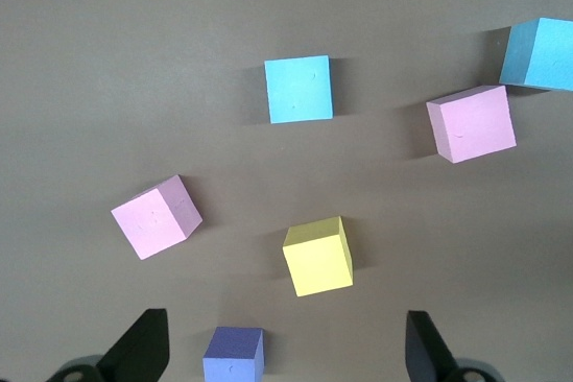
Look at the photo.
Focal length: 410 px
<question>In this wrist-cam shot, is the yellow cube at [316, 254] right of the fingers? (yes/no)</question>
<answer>Yes</answer>
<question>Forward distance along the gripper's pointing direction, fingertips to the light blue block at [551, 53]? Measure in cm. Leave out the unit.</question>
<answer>22</answer>
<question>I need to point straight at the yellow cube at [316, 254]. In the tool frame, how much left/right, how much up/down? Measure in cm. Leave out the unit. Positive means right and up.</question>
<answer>(1, -4)</answer>
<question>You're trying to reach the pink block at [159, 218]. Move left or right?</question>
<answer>left</answer>
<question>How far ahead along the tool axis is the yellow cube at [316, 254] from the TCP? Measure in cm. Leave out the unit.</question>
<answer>26</answer>
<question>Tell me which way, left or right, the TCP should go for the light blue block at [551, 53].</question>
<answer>right</answer>
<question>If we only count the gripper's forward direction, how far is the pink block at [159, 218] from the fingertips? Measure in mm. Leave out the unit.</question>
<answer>264</answer>
